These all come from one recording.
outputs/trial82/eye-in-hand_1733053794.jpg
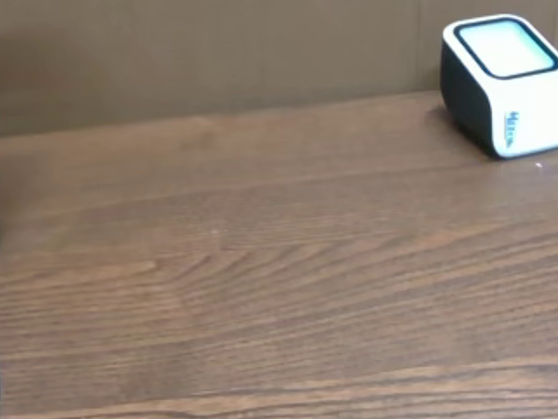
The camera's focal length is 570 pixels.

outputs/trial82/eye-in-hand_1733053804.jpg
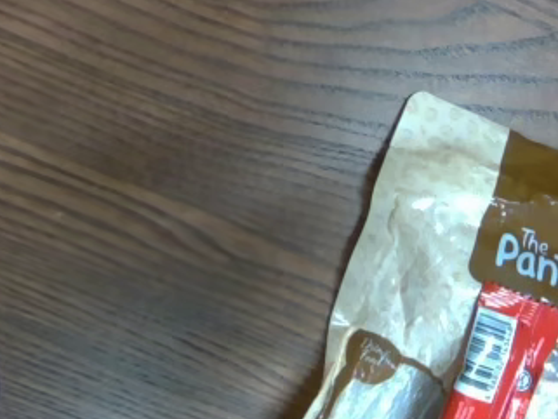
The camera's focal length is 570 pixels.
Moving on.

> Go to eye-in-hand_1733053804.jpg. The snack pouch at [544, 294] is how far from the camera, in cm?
Depth: 21.5cm.
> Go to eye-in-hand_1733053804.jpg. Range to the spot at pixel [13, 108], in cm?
About 23.1cm from the camera.
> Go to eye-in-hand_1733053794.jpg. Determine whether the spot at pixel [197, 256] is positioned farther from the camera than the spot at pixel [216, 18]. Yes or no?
no
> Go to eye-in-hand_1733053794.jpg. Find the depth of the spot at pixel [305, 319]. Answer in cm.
34.6cm.
